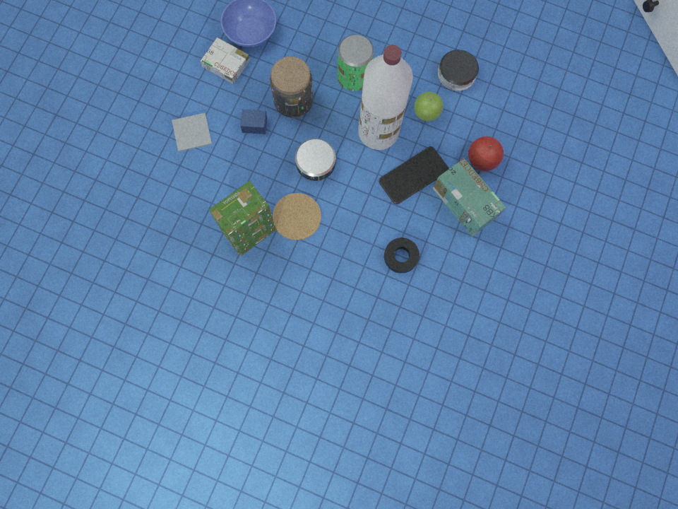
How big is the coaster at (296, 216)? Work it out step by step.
Real span ≈ 9.9 cm
Edges: (280, 233), (313, 200)
Span in the image = √((313 − 280)² + (233 − 200)²) = 47 px
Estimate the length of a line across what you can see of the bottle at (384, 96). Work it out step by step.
Real span ≈ 8.2 cm
Edges: (362, 94), (406, 99)
Span in the image = √((406 − 362)² + (99 − 94)²) = 44 px
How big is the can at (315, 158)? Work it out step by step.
Real span ≈ 8.9 cm
Edges: (315, 138), (315, 180)
Span in the image = 180 − 138 = 42 px
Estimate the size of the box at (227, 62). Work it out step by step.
Real span ≈ 8.8 cm
Edges: (208, 51), (242, 70)
Span in the image = √((242 − 208)² + (70 − 51)²) = 39 px
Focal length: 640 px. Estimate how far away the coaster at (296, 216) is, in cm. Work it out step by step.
Depth = focal length × real span / span in the image = 640 × 9.9 / 47 = 134.8 cm
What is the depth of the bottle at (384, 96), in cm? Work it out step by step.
Depth = focal length × real span / span in the image = 640 × 8.2 / 44 = 119.3 cm
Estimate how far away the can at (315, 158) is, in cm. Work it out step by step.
Depth = focal length × real span / span in the image = 640 × 8.9 / 42 = 135.6 cm
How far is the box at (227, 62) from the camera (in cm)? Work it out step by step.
Depth = focal length × real span / span in the image = 640 × 8.8 / 39 = 144.4 cm
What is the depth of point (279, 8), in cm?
144.8
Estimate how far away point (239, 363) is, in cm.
126.0
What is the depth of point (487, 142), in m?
1.309
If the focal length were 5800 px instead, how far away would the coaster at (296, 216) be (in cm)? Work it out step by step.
Depth = focal length × real span / span in the image = 5800 × 9.9 / 47 = 1221.7 cm
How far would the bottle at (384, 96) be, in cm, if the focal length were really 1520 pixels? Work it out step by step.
Depth = focal length × real span / span in the image = 1520 × 8.2 / 44 = 283.3 cm
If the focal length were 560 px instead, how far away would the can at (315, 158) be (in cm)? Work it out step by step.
Depth = focal length × real span / span in the image = 560 × 8.9 / 42 = 118.7 cm
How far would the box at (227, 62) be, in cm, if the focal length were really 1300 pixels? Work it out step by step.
Depth = focal length × real span / span in the image = 1300 × 8.8 / 39 = 293.3 cm
